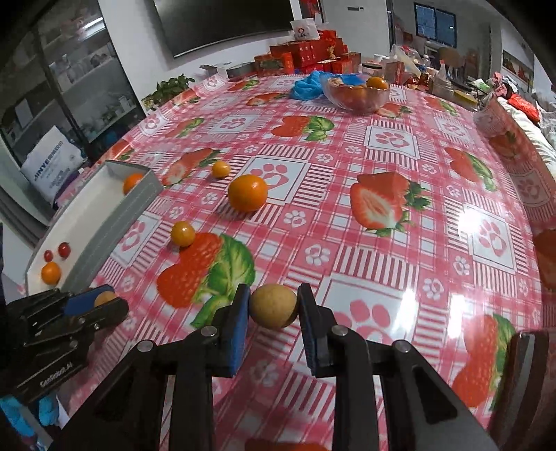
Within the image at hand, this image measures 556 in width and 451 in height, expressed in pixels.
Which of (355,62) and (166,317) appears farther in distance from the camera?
(355,62)

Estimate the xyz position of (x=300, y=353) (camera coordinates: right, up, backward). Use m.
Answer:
(0.018, -0.074, -0.121)

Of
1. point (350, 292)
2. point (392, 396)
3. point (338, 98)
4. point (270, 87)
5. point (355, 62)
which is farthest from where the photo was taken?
point (355, 62)

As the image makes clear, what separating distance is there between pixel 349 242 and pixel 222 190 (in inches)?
5.62

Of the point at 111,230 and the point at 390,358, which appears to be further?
the point at 111,230

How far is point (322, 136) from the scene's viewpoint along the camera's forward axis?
0.834ft

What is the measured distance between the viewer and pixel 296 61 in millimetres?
1530

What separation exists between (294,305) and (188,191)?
194 millimetres

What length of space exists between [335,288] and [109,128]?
5.395 ft

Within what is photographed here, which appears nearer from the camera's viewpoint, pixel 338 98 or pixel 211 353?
pixel 211 353

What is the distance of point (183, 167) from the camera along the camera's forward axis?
0.274 m

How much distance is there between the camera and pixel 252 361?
0.123 meters

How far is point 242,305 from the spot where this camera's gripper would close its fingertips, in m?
0.037

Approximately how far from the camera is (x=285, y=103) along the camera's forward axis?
34.8 cm

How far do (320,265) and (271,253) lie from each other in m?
0.040

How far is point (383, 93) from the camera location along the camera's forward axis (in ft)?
0.820

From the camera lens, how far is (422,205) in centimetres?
16.6

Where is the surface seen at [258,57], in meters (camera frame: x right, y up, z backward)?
(-0.138, 1.701, -1.485)

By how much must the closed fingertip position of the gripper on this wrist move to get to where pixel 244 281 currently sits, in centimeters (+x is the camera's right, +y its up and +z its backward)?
(-2.3, 0.3, -2.8)

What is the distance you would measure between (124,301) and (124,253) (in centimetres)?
7.7

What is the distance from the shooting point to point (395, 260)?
0.470 feet

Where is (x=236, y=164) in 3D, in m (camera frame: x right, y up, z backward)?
(-0.045, 0.089, -0.248)

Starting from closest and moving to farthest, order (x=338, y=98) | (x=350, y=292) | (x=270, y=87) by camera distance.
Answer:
(x=350, y=292) → (x=338, y=98) → (x=270, y=87)

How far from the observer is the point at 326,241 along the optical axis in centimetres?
16.5

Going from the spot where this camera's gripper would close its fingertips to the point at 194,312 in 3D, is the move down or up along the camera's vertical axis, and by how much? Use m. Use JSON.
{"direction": "down", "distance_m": 0.022}

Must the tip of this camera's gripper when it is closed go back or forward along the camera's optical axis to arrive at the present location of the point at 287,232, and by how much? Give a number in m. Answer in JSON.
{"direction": "forward", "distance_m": 0.048}

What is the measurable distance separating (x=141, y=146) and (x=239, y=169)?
0.302 m
